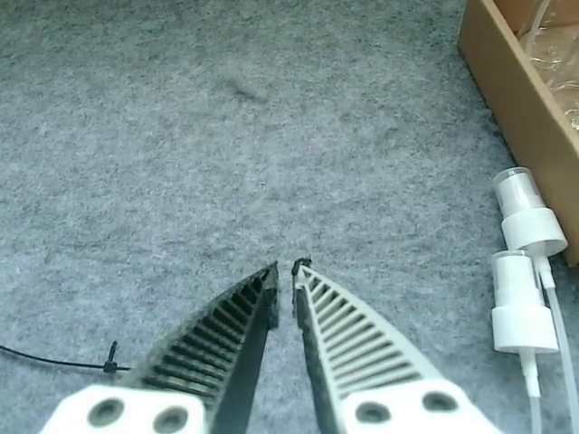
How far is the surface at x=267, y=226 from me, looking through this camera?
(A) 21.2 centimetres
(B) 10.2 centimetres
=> A
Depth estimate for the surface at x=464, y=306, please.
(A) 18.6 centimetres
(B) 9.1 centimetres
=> A
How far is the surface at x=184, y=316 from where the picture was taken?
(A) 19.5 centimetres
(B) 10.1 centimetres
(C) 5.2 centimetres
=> A
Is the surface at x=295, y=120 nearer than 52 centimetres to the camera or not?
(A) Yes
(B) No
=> A
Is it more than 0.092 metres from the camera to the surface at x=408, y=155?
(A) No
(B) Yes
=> B
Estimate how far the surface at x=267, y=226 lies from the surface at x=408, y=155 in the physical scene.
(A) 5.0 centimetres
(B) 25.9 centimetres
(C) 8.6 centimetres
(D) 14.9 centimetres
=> C
